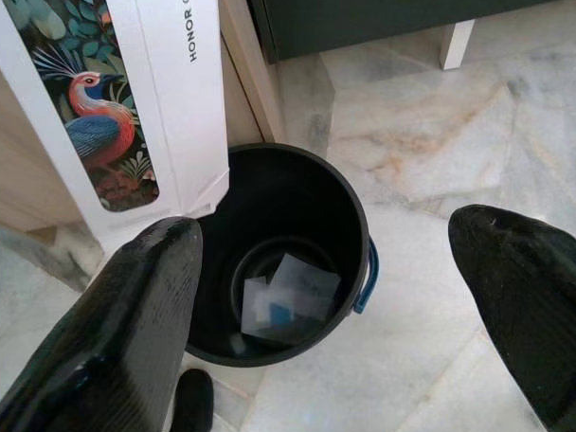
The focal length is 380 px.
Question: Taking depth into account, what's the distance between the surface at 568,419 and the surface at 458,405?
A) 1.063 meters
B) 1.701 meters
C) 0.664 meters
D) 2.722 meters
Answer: C

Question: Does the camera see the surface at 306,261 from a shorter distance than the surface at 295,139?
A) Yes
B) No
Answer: A

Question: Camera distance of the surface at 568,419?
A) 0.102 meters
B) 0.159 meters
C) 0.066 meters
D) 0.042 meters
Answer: C

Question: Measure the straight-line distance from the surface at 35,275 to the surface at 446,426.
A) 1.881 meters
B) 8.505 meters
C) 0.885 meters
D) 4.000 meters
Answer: C

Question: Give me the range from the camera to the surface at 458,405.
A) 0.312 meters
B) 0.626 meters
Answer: B

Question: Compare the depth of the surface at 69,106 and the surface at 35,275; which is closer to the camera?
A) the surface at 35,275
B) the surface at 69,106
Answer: B

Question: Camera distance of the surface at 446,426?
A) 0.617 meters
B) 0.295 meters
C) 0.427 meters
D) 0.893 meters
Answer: A

